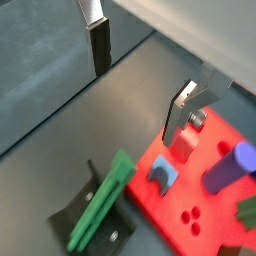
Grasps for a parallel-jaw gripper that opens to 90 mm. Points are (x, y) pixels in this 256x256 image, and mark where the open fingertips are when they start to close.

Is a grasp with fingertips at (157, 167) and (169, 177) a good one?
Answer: No

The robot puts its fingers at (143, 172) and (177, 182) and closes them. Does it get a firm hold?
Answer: Yes

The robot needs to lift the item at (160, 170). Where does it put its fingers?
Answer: [[144, 161], [178, 193]]

